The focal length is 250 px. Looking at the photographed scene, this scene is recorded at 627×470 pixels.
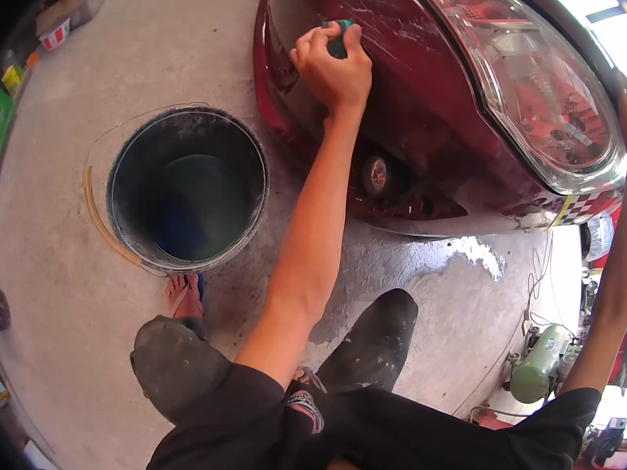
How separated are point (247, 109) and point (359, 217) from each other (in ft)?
1.80

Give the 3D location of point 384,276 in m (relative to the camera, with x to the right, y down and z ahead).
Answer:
(0.267, 0.158, 0.894)

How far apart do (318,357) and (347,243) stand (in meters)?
0.41

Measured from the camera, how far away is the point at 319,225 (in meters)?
0.29

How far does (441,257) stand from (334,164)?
976mm

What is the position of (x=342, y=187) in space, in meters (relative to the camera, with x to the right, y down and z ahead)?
(0.035, -0.059, 0.297)

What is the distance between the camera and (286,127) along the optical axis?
1.767ft

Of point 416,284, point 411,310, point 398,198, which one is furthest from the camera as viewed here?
point 416,284

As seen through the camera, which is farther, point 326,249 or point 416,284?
point 416,284

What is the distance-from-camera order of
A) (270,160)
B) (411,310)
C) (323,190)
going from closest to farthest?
(323,190), (411,310), (270,160)

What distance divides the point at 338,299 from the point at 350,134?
64.6 centimetres

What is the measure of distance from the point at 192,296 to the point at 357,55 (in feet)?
2.17

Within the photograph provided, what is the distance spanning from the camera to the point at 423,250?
0.99 metres

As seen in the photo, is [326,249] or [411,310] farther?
[411,310]

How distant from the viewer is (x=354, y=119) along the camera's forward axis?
0.27m

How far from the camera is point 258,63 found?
0.57 m

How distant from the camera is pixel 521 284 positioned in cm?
152.3

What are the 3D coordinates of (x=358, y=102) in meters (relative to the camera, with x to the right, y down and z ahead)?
(0.052, -0.161, 0.262)

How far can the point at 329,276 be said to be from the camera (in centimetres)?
31.5

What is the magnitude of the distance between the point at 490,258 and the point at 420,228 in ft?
2.76

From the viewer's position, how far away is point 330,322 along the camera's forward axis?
801 millimetres

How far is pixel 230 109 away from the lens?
0.72m

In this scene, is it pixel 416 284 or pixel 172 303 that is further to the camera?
pixel 416 284
